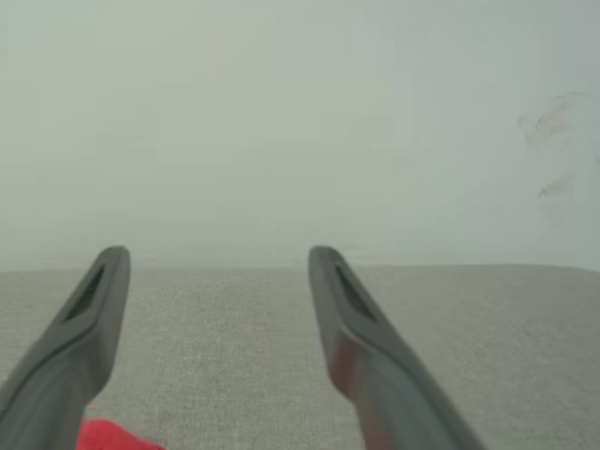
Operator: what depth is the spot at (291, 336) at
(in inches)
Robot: Approx. 14.4 inches.
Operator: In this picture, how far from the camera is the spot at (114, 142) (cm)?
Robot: Approx. 62.3 centimetres.
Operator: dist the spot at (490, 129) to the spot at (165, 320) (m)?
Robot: Approx. 0.491 metres.
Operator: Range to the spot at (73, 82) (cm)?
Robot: Approx. 59.2 centimetres.
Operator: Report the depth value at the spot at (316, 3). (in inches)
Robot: Approx. 22.8 inches.
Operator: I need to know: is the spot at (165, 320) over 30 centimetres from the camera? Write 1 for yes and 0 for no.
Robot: 1
